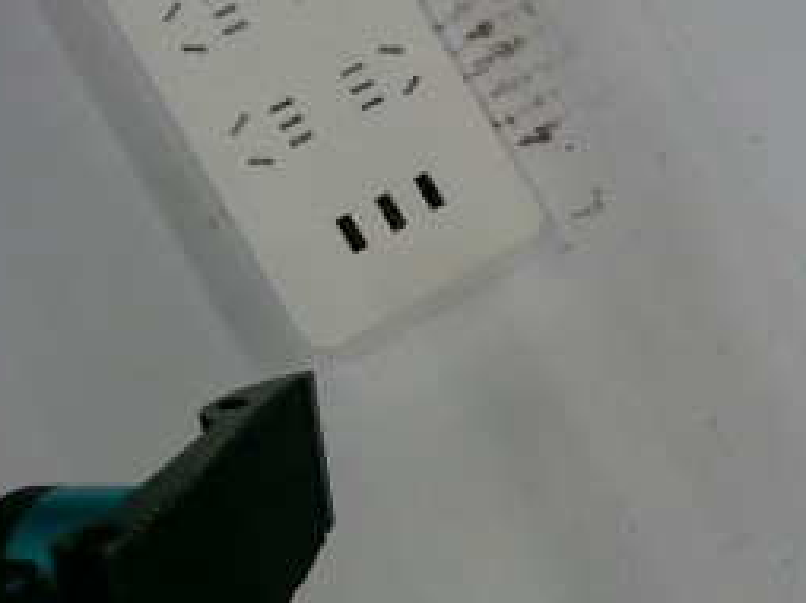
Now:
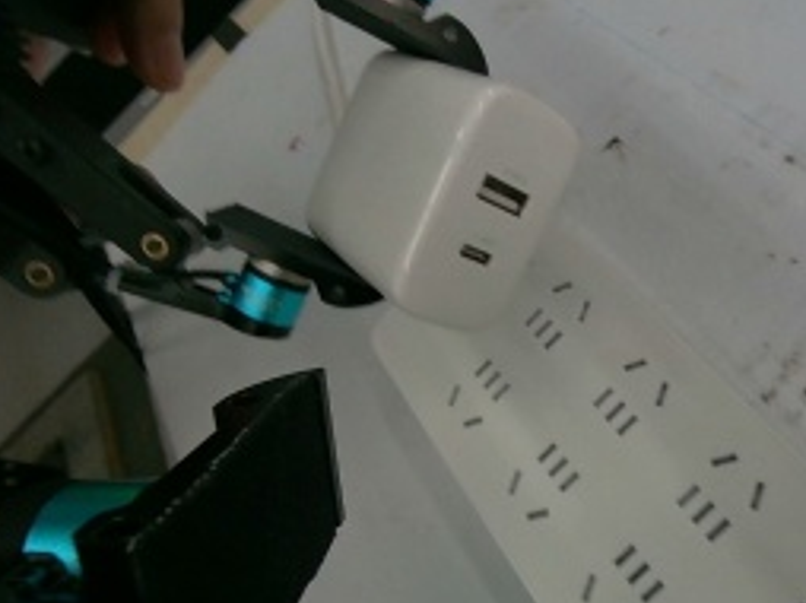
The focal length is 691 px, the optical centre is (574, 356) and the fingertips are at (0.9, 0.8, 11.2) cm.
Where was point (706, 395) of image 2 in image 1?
out of view
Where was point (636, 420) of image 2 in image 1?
out of view
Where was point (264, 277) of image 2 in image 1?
out of view
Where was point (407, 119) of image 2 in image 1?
out of view
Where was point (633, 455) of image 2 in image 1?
[306, 22]
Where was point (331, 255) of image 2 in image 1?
out of view
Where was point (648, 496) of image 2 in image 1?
[314, 61]
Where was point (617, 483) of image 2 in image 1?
[285, 42]
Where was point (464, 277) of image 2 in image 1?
out of view
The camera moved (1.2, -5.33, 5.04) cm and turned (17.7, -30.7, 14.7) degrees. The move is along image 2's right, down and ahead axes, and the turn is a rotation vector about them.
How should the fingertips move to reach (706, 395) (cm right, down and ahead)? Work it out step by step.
In image 1: out of view, so can't triangulate
Depth by eye ≈ 20.4 cm
Right of the camera = (x - centre x) * depth / focal length = (706 - 574) * 20.4 / 691 = 3.9 cm
Down from the camera = (y - centre y) * depth / focal length = (395 - 356) * 20.4 / 691 = 1.2 cm
From the fingertips = (right, down, depth) - fingertips = (3.9, 1.2, 20.4) - (0.9, 0.8, 11.2) = (3.0, 0.4, 9.2) cm
If I closed now, would that point be between the fingertips? no
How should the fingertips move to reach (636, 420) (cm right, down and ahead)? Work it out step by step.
In image 1: out of view, so can't triangulate
Depth by eye ≈ 21.0 cm
Right of the camera = (x - centre x) * depth / focal length = (636 - 574) * 21.0 / 691 = 1.9 cm
Down from the camera = (y - centre y) * depth / focal length = (420 - 356) * 21.0 / 691 = 1.9 cm
From the fingertips = (right, down, depth) - fingertips = (1.9, 1.9, 21.0) - (0.9, 0.8, 11.2) = (1.0, 1.1, 9.8) cm
If I closed now, would that point be between the fingertips? no
